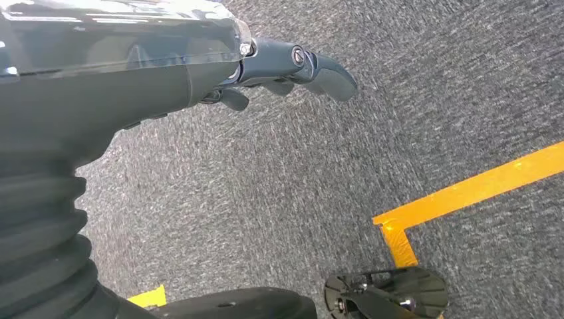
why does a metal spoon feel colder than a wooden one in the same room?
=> metal conducts heat away from your hand faster than wood does.
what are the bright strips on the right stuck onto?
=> the grey floor
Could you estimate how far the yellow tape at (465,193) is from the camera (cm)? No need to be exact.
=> 38
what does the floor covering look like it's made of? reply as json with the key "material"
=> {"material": "carpet"}
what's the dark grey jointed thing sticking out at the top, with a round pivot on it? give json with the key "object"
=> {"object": "robot finger"}
